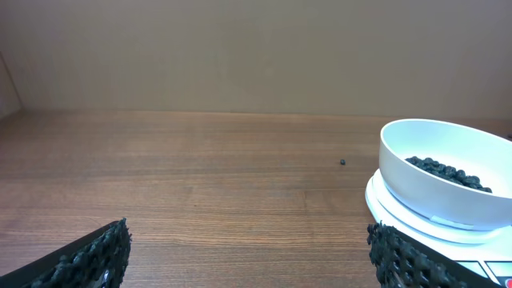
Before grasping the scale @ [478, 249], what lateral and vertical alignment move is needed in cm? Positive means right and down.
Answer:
(+23.3, +14.5)
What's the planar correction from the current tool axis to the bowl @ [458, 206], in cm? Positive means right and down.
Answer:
(+19.0, +8.7)
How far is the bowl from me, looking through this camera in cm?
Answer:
24.1
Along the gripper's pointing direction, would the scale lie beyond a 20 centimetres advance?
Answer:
nope
